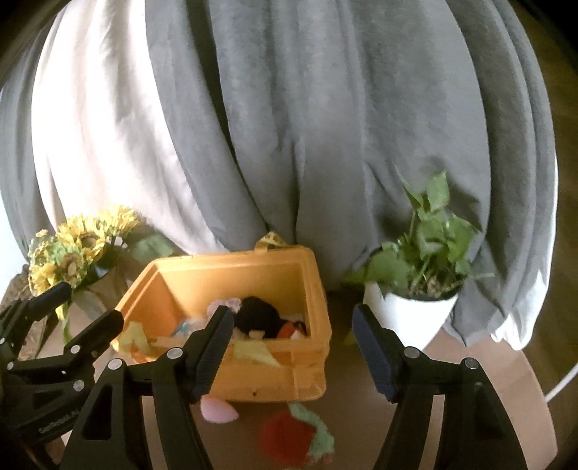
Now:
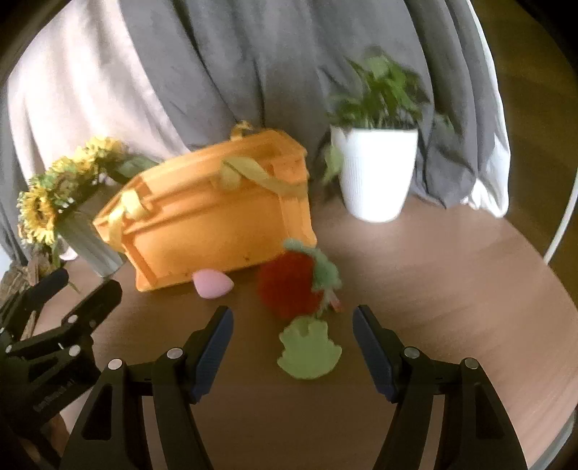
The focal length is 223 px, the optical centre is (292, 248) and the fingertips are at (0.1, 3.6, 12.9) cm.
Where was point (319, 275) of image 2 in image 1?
[315, 446]
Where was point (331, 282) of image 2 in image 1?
[325, 450]
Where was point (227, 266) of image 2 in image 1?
[233, 396]
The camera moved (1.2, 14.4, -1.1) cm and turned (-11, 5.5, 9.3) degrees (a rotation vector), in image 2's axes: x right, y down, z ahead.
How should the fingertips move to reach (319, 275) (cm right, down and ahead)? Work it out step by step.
In image 1: (315, 446)
Lens distortion: too large to triangulate
Depth by eye ~ 21.2 cm
Right of the camera = (x - centre x) * depth / focal length = (319 - 292) * 21.2 / 223 = 2.6 cm
Down from the camera = (y - centre y) * depth / focal length = (275 - 248) * 21.2 / 223 = 2.6 cm
Offset = (right, down, depth) - fingertips = (2.6, 2.6, 21.2) - (0.1, 3.6, 12.9) = (2.5, -1.0, 8.3) cm
Is that point where the fingertips would close? no
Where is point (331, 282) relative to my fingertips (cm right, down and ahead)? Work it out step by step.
In image 1: (325, 450)
Lens distortion: too large to triangulate
Depth by eye ~ 21.3 cm
Right of the camera = (x - centre x) * depth / focal length = (331 - 292) * 21.3 / 223 = 3.7 cm
Down from the camera = (y - centre y) * depth / focal length = (282 - 248) * 21.3 / 223 = 3.2 cm
Offset = (right, down, depth) - fingertips = (3.7, 3.2, 21.3) - (0.1, 3.6, 12.9) = (3.6, -0.4, 8.4) cm
Is that point where the fingertips would close? no
